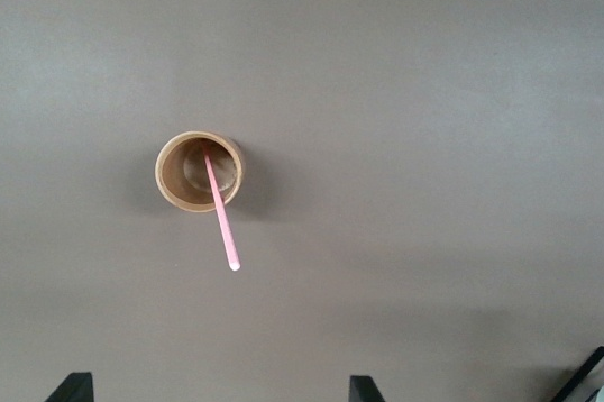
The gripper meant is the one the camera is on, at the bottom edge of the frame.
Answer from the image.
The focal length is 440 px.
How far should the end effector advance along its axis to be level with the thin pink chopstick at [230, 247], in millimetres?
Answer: 200 millimetres
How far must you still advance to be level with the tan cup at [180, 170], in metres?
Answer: 0.359 metres
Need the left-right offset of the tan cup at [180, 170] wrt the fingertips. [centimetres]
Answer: left 7.3 centimetres
